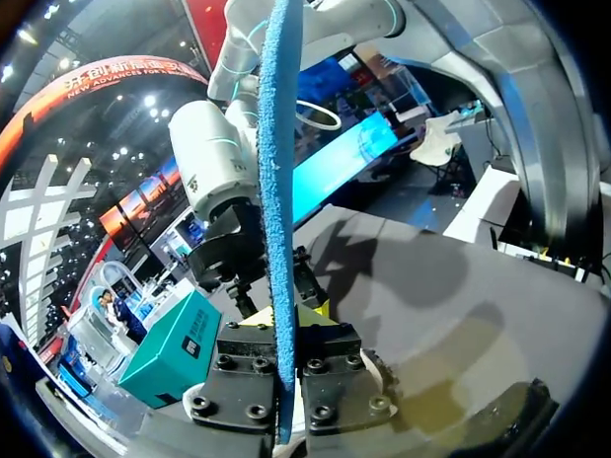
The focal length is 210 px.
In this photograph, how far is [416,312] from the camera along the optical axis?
25.0cm

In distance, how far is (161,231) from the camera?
4.384m

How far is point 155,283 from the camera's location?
13.949 ft

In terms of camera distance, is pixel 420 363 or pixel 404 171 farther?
pixel 404 171

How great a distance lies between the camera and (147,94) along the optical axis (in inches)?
108.69

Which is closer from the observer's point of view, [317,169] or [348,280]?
[348,280]

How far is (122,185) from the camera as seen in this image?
12.477 feet

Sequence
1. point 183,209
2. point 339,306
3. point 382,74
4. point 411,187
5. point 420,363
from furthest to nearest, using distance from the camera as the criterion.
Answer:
point 183,209
point 382,74
point 411,187
point 339,306
point 420,363

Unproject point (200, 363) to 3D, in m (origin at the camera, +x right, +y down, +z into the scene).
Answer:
(-0.266, 0.349, 0.407)

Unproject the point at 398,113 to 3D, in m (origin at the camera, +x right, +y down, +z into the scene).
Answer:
(1.909, -2.350, 3.482)

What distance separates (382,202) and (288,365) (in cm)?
256.2

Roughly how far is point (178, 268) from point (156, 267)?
0.708 m

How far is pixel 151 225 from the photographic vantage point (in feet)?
14.056

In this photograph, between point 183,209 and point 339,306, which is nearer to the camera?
point 339,306

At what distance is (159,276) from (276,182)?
19.301 feet

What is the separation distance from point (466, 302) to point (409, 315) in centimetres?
8.7

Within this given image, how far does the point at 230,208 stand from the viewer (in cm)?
22.6

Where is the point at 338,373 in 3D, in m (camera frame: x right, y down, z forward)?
(0.012, 0.052, 0.062)

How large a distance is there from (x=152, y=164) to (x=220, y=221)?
5563mm

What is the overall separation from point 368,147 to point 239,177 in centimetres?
306.3

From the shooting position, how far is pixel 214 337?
21.57 inches

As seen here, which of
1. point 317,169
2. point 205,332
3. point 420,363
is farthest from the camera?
point 317,169

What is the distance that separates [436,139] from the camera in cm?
155.0
